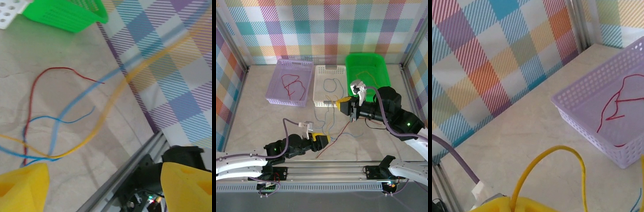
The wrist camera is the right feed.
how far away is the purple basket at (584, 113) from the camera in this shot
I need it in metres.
0.675m
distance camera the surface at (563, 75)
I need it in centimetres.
85.5cm
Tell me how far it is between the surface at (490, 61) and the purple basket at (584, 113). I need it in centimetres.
34.7cm
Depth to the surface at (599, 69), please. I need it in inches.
26.8in
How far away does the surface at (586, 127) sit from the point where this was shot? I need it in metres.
0.527m
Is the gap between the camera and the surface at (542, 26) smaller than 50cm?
no
